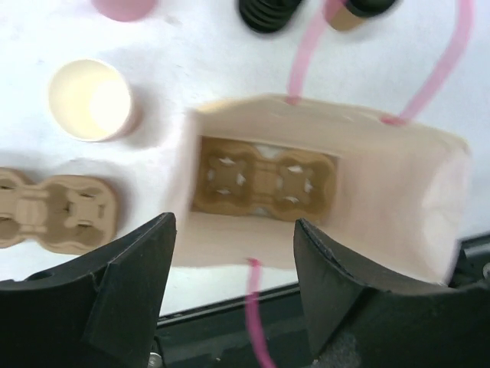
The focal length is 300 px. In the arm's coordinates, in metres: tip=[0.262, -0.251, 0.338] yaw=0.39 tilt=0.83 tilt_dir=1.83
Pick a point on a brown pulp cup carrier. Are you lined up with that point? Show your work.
Brown pulp cup carrier: at (66, 212)
Where the gripper would land if it went straight down: (213, 183)
Offset right in the picture ≈ -0.209 m
Offset up in the picture ≈ -0.041 m
Picture right, in the arm's axes = (cos(yaw), sin(yaw)) = (cos(0.39), sin(0.39)) = (0.925, 0.380)
Picture up, in the arm's axes = (-sin(yaw), cos(yaw)) = (-0.380, 0.925)
Move = offset right · picture right + offset up · picture up = -0.209 · (0.925, 0.380) + (-0.041) · (-0.380, 0.925) = (-0.178, -0.117) m
Target = tip + move = (0.262, -0.251) + (-0.178, -0.117) = (0.084, -0.368) m
Distance to move = √((-0.178)² + (-0.117)²) = 0.213 m
Lined up (within 0.02 m)? 0.213 ≥ 0.02, so no
